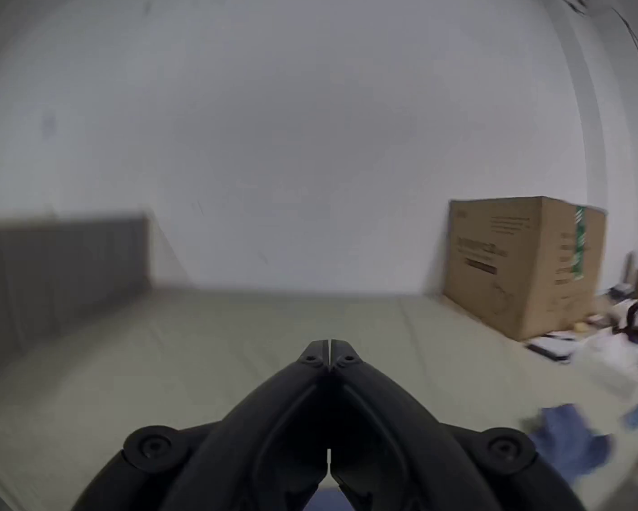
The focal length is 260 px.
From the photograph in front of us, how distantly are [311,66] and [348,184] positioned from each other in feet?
2.093

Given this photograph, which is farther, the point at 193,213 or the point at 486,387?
the point at 193,213

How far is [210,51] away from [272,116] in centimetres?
56.5

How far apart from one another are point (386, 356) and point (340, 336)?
160 millimetres

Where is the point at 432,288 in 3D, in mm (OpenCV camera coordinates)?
(597, 184, 1265)

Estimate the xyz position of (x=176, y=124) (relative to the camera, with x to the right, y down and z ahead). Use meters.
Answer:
(-0.743, -0.651, 1.067)

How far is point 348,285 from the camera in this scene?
1.247 meters

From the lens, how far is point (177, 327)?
69.9 centimetres

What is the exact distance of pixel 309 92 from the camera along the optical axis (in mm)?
1062

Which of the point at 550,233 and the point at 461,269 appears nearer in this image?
the point at 550,233

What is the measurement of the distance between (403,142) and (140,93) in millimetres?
1479

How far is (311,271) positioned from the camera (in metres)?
1.224

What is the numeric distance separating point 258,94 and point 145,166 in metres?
0.702

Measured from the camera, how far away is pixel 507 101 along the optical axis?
1050 millimetres

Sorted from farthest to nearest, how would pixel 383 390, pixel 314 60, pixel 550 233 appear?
pixel 314 60 > pixel 550 233 > pixel 383 390

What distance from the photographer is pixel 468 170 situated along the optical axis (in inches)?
44.85

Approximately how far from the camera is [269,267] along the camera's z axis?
121.4cm

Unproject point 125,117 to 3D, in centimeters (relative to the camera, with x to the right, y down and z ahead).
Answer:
(-111.4, -74.7, 103.8)

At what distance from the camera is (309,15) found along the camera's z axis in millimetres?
971

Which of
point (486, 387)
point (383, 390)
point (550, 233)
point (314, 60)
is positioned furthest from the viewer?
point (314, 60)

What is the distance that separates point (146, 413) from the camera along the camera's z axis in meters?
0.347

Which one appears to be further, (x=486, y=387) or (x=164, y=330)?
(x=164, y=330)

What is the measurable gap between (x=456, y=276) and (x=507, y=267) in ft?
1.267
